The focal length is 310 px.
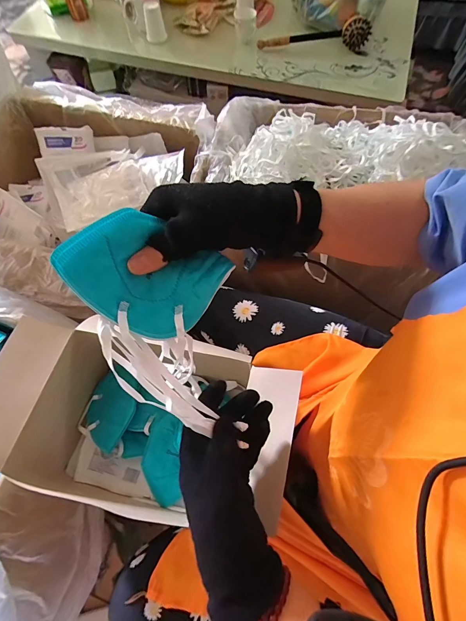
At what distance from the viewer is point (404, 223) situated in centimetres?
31.5

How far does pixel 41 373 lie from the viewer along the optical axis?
450 millimetres

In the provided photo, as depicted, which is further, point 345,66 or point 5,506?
point 345,66

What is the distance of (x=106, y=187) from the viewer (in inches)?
25.68

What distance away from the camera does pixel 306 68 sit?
101.1 centimetres

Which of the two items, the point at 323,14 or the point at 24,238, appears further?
the point at 323,14

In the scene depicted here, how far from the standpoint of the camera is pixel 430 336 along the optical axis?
0.261 metres

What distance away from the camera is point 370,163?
2.002ft

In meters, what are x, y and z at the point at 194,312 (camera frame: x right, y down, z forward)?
(-0.033, 0.002, 0.263)

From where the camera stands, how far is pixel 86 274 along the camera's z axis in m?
0.246

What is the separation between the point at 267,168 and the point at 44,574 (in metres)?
0.727

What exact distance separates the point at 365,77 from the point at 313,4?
0.295 meters

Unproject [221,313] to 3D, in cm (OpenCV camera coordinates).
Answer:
(-2.1, 0.6, 56.2)

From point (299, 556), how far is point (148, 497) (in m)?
0.224

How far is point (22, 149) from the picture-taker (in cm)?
79.5

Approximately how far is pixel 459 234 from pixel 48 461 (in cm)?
58.3

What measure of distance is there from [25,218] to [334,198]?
676 mm

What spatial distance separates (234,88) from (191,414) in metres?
1.159

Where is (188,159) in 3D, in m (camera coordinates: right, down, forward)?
(-0.106, -0.358, 0.745)

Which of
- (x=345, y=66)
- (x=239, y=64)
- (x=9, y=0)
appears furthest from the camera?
(x=9, y=0)

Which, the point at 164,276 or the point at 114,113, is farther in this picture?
the point at 114,113

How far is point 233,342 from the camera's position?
0.559 meters

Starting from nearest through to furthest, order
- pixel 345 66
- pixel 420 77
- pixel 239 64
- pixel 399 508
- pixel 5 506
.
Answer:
1. pixel 399 508
2. pixel 5 506
3. pixel 345 66
4. pixel 239 64
5. pixel 420 77
